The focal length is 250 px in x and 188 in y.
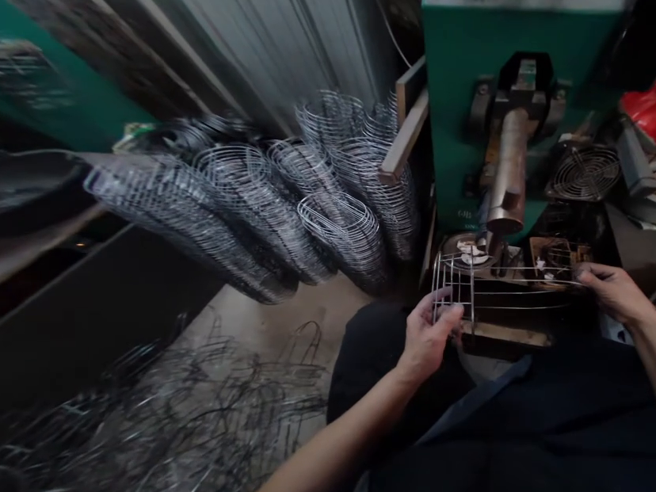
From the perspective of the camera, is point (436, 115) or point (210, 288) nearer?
point (436, 115)

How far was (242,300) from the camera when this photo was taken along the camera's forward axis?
4.229 ft

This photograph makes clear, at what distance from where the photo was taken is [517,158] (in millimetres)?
252

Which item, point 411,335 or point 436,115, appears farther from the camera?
point 436,115

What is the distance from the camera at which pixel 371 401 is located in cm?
30.5

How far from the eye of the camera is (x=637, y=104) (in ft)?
0.851

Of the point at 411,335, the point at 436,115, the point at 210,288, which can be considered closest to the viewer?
the point at 411,335

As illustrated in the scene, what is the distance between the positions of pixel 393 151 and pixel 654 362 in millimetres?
537

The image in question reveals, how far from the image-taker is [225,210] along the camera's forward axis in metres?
0.796

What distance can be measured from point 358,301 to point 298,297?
25.2 cm

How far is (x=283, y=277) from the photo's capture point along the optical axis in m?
1.189

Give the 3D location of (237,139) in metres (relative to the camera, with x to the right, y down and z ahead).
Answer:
(-0.391, -0.686, 1.506)

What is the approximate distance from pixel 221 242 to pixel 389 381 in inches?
29.36

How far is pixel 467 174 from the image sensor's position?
589 millimetres

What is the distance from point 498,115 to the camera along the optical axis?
334mm

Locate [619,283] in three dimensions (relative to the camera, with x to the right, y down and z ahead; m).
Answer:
(0.361, 0.070, 0.203)

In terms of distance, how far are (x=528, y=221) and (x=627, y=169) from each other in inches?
19.06

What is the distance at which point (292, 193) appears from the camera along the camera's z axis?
780mm

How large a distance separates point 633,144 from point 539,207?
1.367 ft

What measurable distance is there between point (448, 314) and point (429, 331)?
0.121ft

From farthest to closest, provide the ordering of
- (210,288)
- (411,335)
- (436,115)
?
(210,288), (436,115), (411,335)

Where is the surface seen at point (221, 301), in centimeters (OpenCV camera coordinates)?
(-37.9, 29.3, 133.0)
